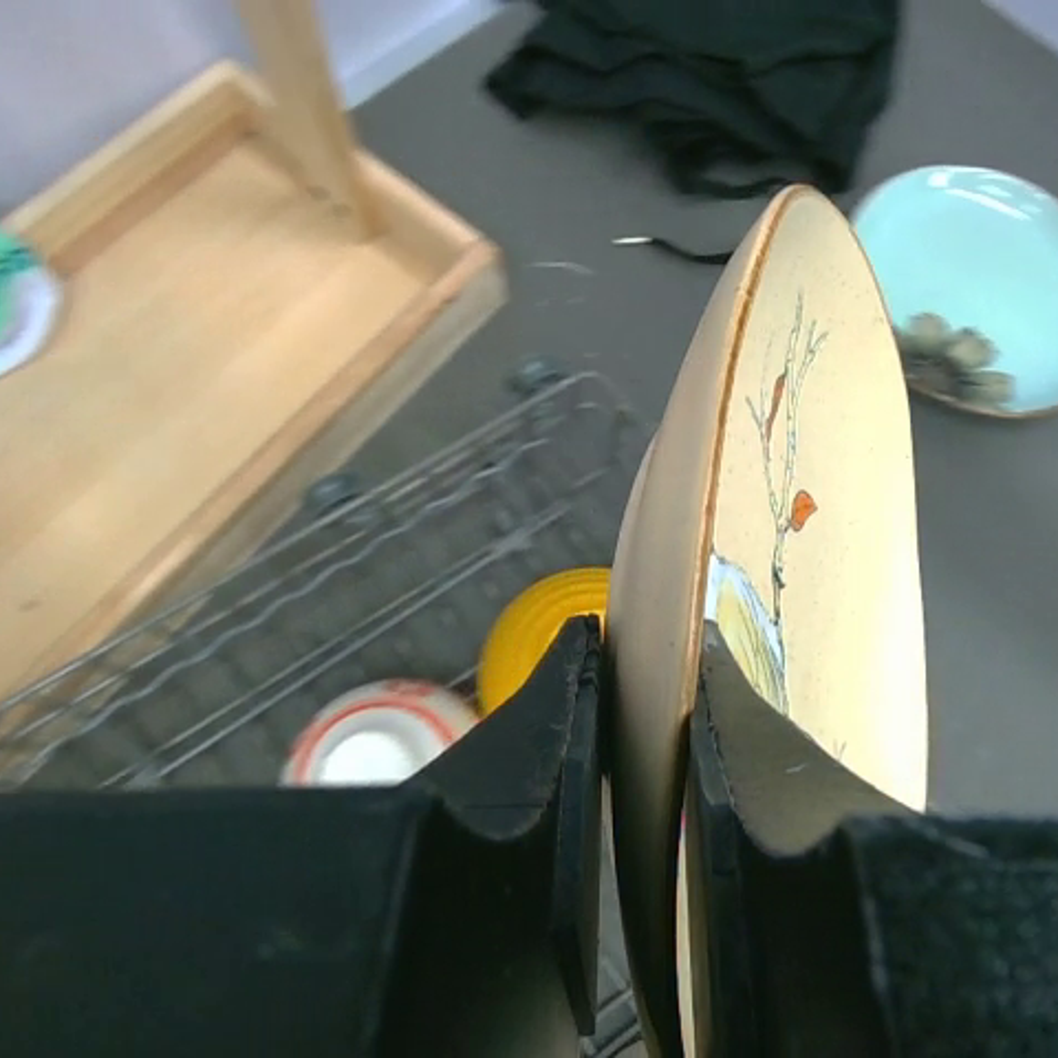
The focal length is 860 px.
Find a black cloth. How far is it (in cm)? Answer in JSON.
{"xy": [768, 89], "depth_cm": 56.0}
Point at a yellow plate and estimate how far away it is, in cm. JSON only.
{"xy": [527, 627], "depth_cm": 45.7}
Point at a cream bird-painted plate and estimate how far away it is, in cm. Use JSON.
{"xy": [768, 519], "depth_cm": 19.2}
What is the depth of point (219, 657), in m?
0.479
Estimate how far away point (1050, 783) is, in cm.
49.1
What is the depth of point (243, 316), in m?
0.546
